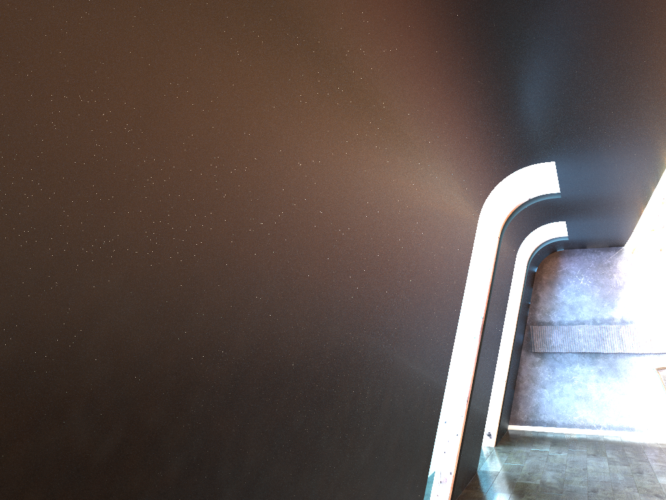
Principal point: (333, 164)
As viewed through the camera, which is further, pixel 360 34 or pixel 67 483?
pixel 360 34

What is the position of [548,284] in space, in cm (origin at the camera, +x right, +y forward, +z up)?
(390, 1032, -218)

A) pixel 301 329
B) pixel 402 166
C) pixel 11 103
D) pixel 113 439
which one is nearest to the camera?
pixel 11 103

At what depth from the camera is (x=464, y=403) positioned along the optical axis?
5.78 metres

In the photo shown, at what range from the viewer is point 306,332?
7.06 feet

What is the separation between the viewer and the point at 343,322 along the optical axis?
96.9 inches

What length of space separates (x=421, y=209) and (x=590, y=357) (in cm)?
817

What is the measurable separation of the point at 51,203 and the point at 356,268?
1.62m

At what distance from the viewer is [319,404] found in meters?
2.36

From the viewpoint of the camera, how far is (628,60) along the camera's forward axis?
117 inches

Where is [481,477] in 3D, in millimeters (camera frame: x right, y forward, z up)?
(1773, 6805, -3732)

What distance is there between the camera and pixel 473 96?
10.5 ft

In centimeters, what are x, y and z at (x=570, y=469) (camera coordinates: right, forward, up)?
(298, 716, -382)

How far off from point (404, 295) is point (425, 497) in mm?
3948

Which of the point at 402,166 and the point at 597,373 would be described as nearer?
the point at 402,166

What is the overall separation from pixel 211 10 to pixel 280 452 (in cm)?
160

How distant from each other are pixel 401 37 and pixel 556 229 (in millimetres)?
7493

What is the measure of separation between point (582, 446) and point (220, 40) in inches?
367

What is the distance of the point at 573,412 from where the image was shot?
9.67 m

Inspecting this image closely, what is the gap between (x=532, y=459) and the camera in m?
7.66

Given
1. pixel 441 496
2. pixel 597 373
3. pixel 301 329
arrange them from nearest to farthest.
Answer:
pixel 301 329
pixel 441 496
pixel 597 373

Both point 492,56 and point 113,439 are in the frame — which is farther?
point 492,56

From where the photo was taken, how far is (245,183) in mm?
1650
